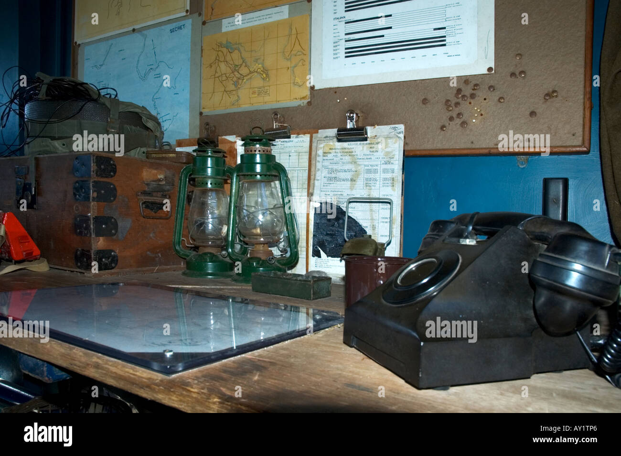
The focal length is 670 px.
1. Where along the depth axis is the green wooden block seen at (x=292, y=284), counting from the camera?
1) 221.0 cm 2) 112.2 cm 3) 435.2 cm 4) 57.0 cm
2
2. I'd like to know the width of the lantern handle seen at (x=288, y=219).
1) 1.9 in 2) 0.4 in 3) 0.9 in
3
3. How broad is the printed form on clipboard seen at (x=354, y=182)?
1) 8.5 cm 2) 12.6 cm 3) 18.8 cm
3
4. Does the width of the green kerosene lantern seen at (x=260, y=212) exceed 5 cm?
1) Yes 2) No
1
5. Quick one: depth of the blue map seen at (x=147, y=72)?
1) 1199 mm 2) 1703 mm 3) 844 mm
2
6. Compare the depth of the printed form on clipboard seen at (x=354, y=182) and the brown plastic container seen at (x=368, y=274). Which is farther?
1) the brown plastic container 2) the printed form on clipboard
2
